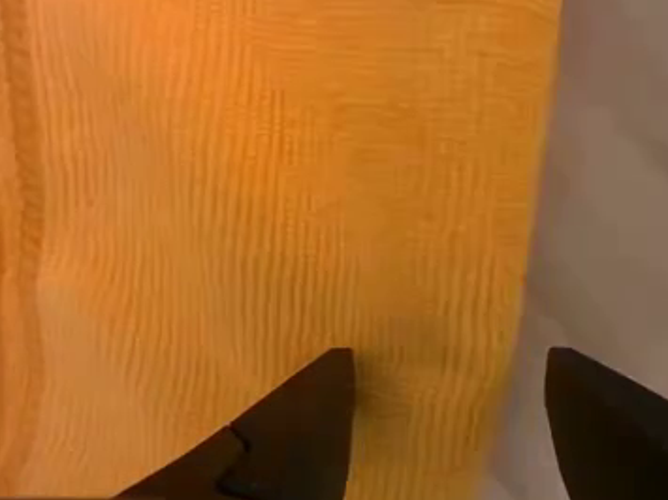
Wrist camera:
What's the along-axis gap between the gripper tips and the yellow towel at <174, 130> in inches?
1.0

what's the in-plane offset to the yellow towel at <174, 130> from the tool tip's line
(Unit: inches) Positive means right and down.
-2.2, -1.5

